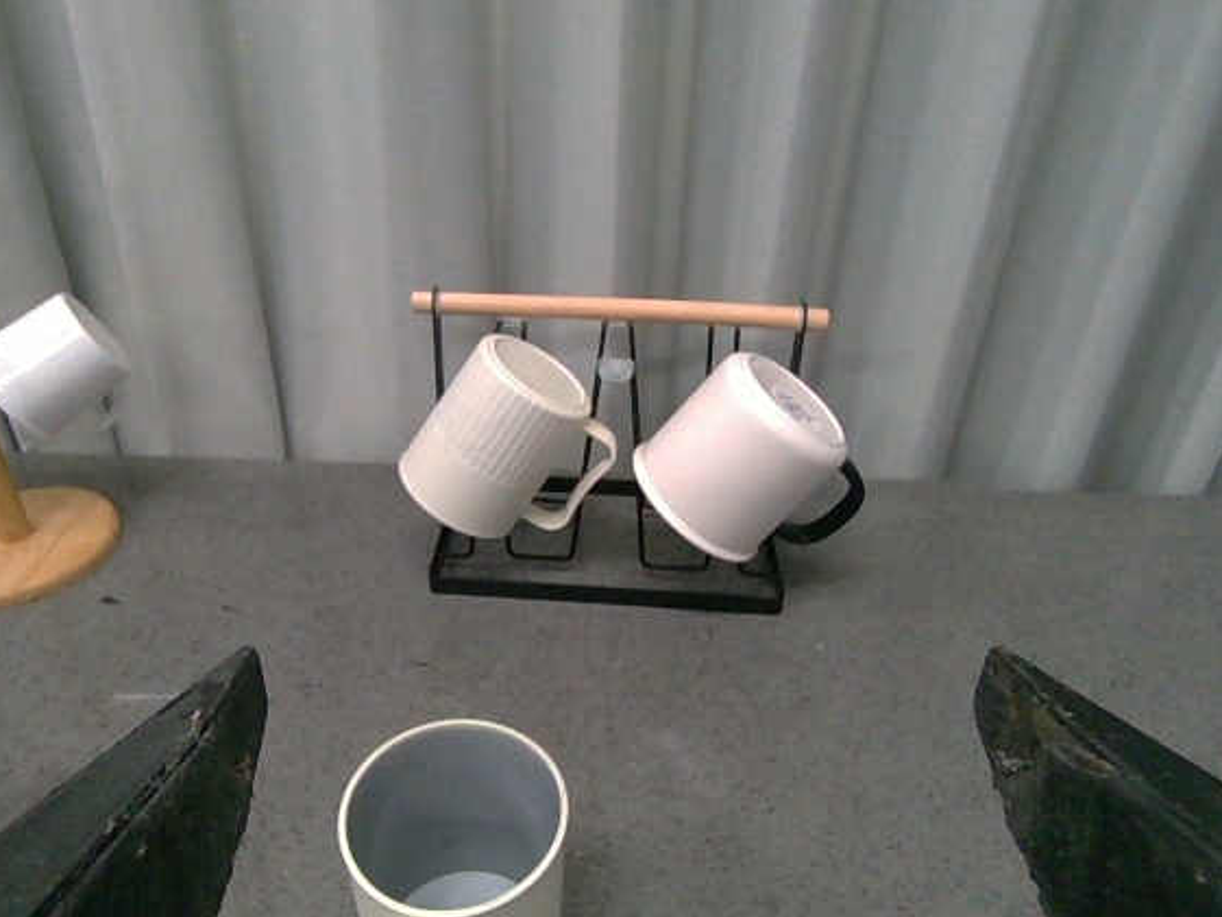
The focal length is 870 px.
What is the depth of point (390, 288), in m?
0.62
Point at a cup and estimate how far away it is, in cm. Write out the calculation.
Pixel: (515, 410)
Opposite edges: (457, 531), (567, 371)
Span in pixels = √((567 − 457)² + (531 − 371)²) = 194 px
Physical span ≈ 11.4 cm
Distance from the camera = focal length × physical span ÷ span in pixels = 870 × 11.4 ÷ 194 = 51.1 cm
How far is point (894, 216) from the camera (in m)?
0.61
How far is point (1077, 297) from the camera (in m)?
0.61
